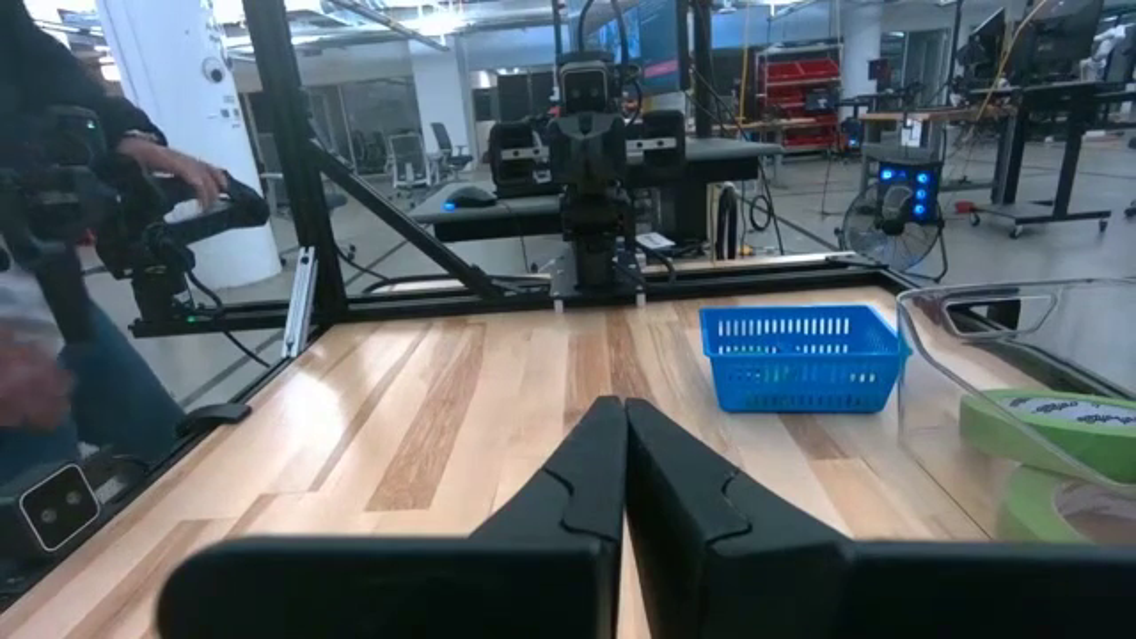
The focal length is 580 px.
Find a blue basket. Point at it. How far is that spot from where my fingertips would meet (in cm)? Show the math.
Where the fingertips would meet: at (624, 420), depth ≈ 10.9 cm
Blue basket: at (803, 357), depth ≈ 44.3 cm
Forward = object depth − fingertip depth = 44.3 − 10.9 = 33.4 cm
Right of the fingertips ≈ 17.1 cm
Down from the fingertips ≈ 0.8 cm
Total distance = √(forward² + right² + down²) = √(33.4² + 17.1² + 0.8²) = 37.5 cm
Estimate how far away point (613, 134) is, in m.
0.53
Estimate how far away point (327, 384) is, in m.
0.59
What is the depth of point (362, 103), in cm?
414.0
